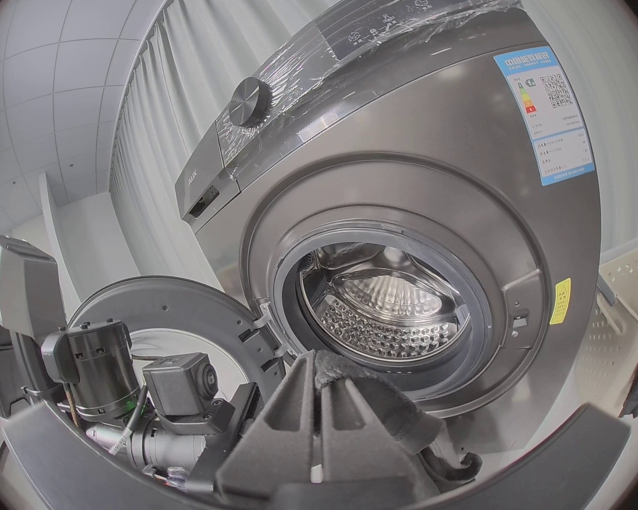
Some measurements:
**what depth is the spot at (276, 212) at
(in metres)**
The spot at (276, 212) sits about 0.255 m away.

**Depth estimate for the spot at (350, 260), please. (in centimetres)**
It's roughly 58.2 cm from the lens.

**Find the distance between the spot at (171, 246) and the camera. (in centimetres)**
Approximately 159.7 cm.

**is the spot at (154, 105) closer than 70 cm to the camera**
no

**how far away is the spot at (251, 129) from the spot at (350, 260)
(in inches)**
Best guess: 17.8 in.

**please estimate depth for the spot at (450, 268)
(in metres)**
I'd say 0.173 m.

